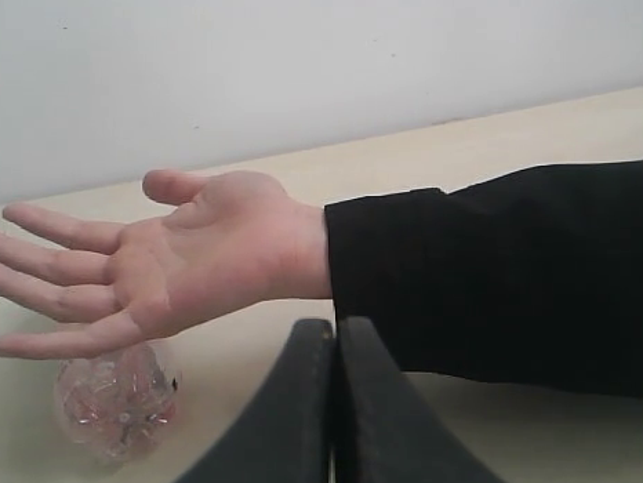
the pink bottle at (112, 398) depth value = 37.1cm
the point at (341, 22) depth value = 61.3cm
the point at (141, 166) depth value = 70.2cm
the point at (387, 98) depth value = 67.0cm
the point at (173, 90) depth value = 64.7cm
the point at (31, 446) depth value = 41.2cm
